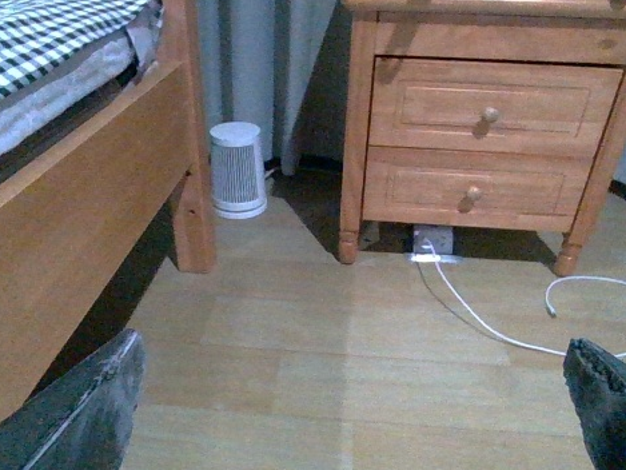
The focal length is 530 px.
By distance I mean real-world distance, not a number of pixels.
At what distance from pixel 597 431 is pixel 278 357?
0.762 metres

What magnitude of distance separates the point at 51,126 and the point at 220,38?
2.333 ft

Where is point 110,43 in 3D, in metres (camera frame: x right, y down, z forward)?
(-0.231, -0.218, 0.603)

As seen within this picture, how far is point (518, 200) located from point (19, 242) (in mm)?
789

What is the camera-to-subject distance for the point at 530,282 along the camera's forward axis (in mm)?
988

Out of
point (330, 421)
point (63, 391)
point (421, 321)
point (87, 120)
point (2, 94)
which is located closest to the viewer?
point (63, 391)

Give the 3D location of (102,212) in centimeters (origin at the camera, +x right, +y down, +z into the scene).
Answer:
(-21.4, -2.2, 53.7)

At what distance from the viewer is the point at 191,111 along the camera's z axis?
2.674ft

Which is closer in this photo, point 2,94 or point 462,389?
point 2,94

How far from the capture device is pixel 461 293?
96.4 cm

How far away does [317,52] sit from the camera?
1129mm

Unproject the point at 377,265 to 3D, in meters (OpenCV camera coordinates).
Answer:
(0.124, 0.059, 1.037)

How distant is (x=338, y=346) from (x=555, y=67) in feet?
1.804

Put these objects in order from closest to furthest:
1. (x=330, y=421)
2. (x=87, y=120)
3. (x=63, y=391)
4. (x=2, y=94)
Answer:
(x=63, y=391)
(x=2, y=94)
(x=87, y=120)
(x=330, y=421)

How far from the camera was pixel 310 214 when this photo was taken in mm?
1198

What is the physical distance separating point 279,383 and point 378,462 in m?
0.186

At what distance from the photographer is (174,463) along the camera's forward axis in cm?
66.2

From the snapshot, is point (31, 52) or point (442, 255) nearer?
point (31, 52)

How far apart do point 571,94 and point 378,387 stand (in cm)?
54.4

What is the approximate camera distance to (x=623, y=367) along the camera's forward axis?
0.286 ft

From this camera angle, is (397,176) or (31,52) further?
(397,176)

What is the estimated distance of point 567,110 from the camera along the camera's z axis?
2.778ft

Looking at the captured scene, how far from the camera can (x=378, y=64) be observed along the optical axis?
0.847 m
